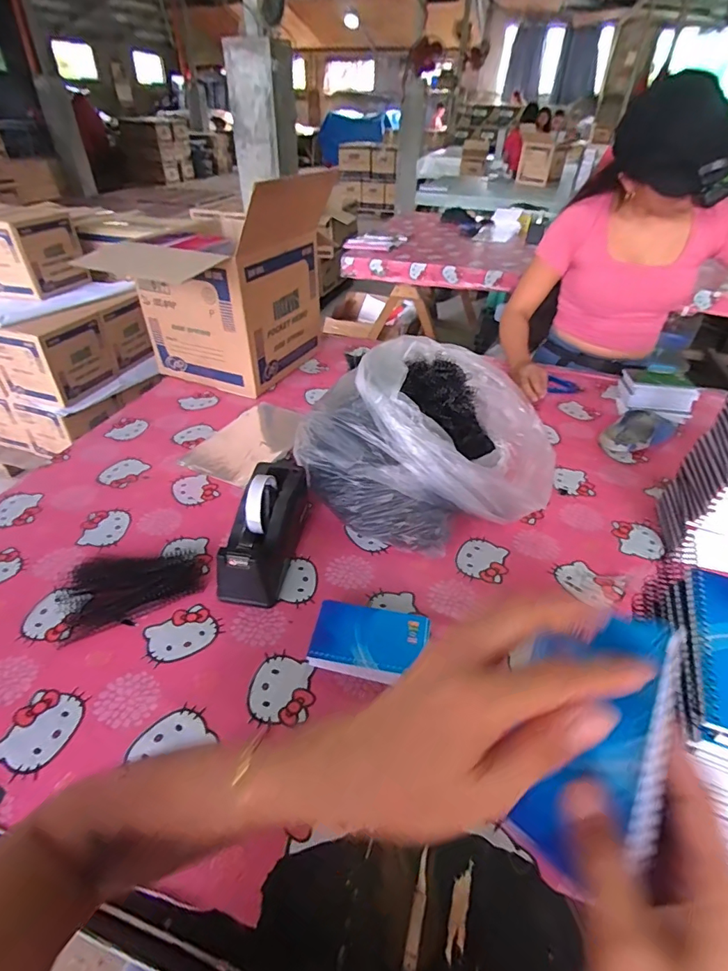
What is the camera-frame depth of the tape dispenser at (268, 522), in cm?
65.2
